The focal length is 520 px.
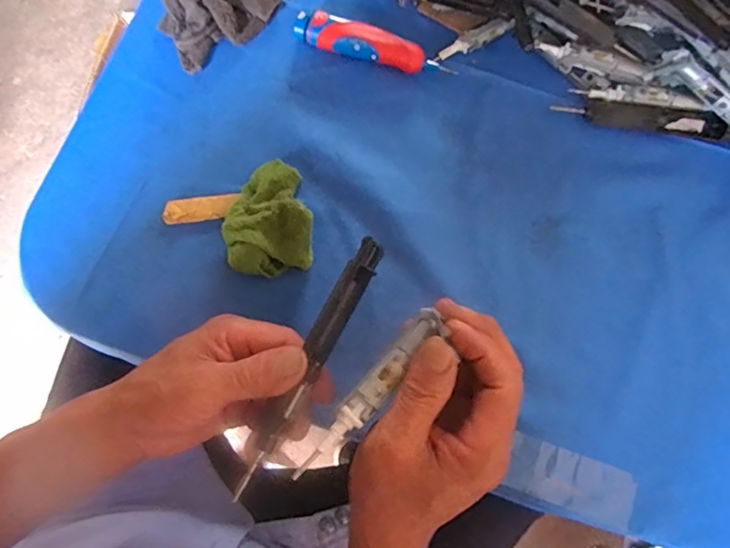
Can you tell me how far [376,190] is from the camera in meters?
0.480

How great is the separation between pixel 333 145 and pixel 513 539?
0.451 m

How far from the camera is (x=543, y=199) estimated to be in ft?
1.551

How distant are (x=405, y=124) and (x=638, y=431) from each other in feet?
1.077

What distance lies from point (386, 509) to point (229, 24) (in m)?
0.458

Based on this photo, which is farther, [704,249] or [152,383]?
[704,249]

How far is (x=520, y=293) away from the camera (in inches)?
17.80

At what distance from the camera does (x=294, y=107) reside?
0.496m

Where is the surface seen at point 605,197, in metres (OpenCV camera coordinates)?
(0.217, -0.070, 0.471)

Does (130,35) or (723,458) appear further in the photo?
(130,35)

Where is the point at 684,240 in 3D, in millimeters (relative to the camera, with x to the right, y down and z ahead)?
(280, -30, 461)

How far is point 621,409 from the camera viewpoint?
0.422m

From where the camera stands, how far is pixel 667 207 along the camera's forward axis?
0.466 m

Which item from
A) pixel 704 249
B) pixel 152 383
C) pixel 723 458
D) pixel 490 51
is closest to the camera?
pixel 152 383

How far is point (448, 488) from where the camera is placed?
0.902ft

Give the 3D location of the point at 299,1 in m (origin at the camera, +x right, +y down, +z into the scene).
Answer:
(-0.069, -0.284, 0.529)

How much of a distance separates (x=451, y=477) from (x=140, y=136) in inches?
16.28

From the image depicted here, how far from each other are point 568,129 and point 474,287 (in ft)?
0.581

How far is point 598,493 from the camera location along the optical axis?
0.404m

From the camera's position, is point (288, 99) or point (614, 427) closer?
point (614, 427)

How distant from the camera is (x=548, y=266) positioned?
1.507 ft

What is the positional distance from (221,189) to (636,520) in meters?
0.435

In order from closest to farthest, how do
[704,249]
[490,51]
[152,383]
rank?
[152,383] < [704,249] < [490,51]
